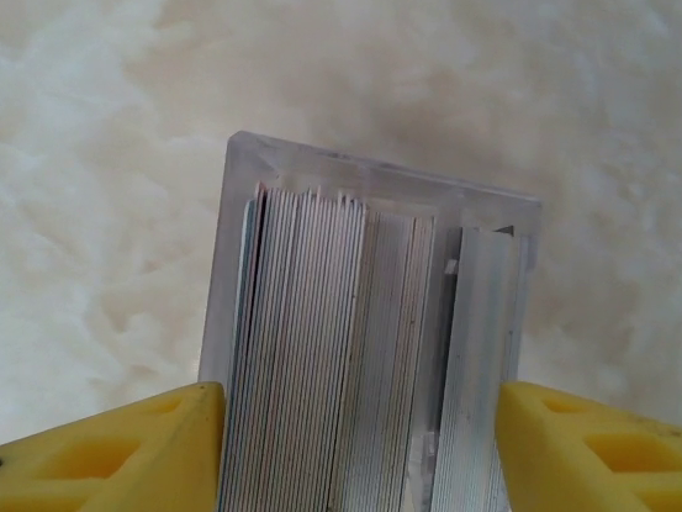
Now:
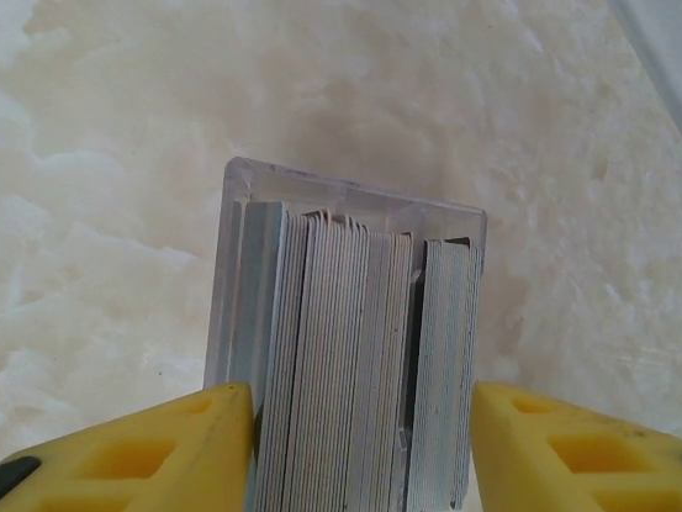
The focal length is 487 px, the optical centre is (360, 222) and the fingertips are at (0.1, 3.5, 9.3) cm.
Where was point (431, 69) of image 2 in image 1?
[537, 57]
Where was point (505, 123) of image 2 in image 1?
[620, 115]
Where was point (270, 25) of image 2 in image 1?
[372, 15]
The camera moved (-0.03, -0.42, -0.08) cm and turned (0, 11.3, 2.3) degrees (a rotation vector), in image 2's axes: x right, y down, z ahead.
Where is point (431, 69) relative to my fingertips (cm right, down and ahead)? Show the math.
In image 1: (537, 57)
Lens distortion: small
Corrected for the turn = (537, 57) rotated by (0, -11.3, -2.3) degrees = (428, 60)
Parallax in y = 60 - 69 = -9 px, too small to triangulate
Estimated depth ≈ 22.4 cm
Right of the camera = (x - centre x) * depth / focal length = (431 - 360) * 22.4 / 487 = 3.3 cm
Down from the camera = (y - centre y) * depth / focal length = (69 - 222) * 22.4 / 487 = -7.0 cm
From the fingertips = (right, down, depth) - fingertips = (3.3, -7.0, 22.4) - (0.1, 3.5, 9.3) = (3.2, -10.5, 13.1) cm
Between the fingers? no
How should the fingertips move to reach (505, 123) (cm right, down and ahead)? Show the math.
In image 1: (620, 115)
Lens distortion: small
Corrected for the turn = (620, 115) rotated by (0, -11.3, -2.3) degrees = (503, 116)
Parallax in y = 116 - 123 = -7 px, too small to triangulate
Estimated depth ≈ 24.6 cm
Right of the camera = (x - centre x) * depth / focal length = (505 - 360) * 24.6 / 487 = 7.3 cm
Down from the camera = (y - centre y) * depth / focal length = (123 - 222) * 24.6 / 487 = -5.0 cm
From the fingertips = (right, down, depth) - fingertips = (7.3, -5.0, 24.6) - (0.1, 3.5, 9.3) = (7.2, -8.5, 15.3) cm
Between the fingers? no
